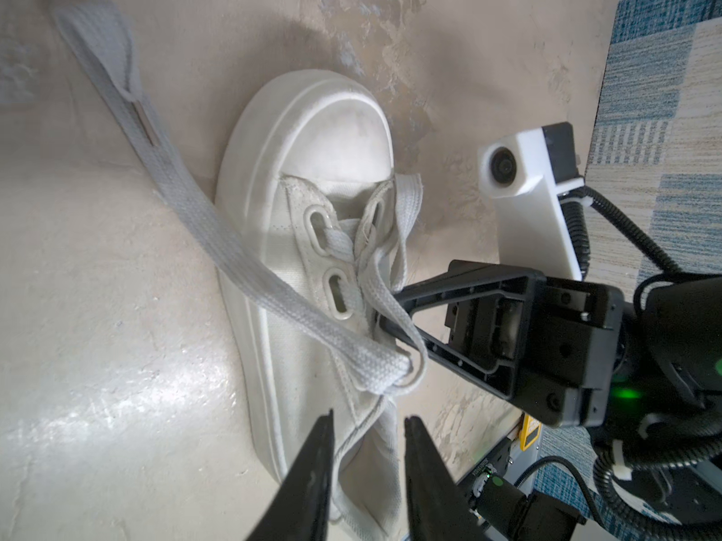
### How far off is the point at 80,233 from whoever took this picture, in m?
about 0.133 m

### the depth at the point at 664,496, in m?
about 0.188 m

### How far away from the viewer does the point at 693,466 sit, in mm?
about 182 mm

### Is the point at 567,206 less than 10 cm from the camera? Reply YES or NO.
NO

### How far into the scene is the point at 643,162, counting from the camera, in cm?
about 51.3 cm

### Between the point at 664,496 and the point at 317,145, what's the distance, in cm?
about 28.4 cm

